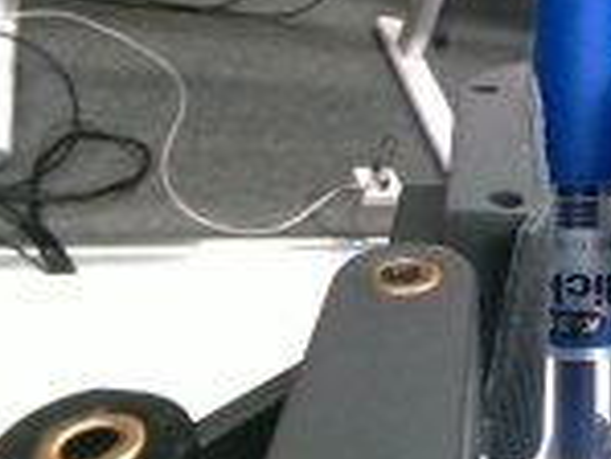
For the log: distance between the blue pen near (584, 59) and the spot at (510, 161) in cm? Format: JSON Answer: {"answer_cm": 2.7}
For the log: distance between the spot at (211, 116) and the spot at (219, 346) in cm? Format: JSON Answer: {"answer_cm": 117.0}
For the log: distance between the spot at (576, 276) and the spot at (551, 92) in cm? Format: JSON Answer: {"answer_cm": 2.3}
